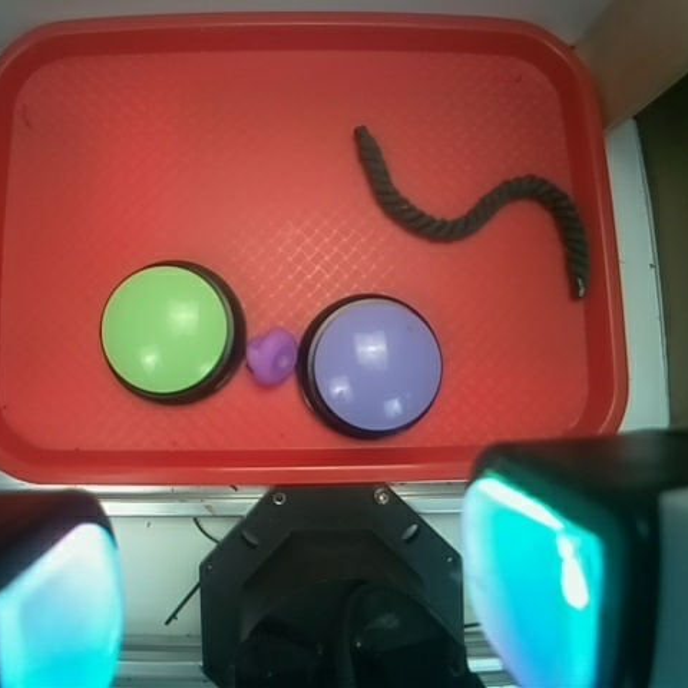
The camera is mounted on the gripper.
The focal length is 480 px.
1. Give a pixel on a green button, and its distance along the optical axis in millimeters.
(165, 330), 292 millimeters
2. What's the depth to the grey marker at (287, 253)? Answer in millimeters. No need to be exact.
not in the image
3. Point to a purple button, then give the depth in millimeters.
(369, 363), 284 millimeters
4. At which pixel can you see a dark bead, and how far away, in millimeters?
dark bead not visible
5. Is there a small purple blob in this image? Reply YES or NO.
YES
